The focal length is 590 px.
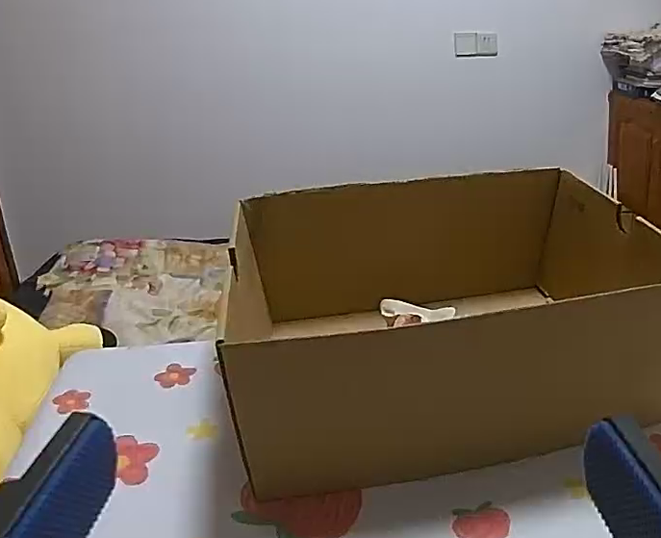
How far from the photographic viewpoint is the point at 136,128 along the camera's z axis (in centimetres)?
208.1

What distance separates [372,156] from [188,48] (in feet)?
2.632

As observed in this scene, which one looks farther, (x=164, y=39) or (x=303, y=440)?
(x=164, y=39)

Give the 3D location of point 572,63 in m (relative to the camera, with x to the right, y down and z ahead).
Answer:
(0.962, -0.818, 2.114)

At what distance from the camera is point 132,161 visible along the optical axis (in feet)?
6.986

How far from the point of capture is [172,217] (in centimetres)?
223.8

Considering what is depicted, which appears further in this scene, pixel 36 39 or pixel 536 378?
pixel 36 39

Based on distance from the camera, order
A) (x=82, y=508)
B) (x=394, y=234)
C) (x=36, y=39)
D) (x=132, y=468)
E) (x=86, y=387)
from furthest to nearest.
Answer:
1. (x=36, y=39)
2. (x=394, y=234)
3. (x=86, y=387)
4. (x=132, y=468)
5. (x=82, y=508)

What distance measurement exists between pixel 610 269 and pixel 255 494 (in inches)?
12.59

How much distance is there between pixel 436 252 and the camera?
21.35 inches

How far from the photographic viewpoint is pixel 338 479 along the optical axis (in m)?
0.350

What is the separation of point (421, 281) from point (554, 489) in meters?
0.257

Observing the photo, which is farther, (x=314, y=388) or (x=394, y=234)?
(x=394, y=234)

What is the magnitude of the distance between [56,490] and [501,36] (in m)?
2.281

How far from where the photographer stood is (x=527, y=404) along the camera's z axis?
0.338 metres

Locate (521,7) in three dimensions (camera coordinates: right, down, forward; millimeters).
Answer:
(725, -996, 2015)

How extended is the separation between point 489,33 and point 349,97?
0.590m

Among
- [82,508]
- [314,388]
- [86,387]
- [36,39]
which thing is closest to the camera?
[82,508]

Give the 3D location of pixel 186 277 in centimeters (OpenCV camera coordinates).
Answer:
(-33.8, 2.1, 135.7)

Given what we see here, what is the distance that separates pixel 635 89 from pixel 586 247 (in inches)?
75.38

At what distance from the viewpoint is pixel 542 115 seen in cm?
220.0

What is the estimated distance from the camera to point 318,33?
6.582 feet

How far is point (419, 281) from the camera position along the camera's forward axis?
0.551 meters
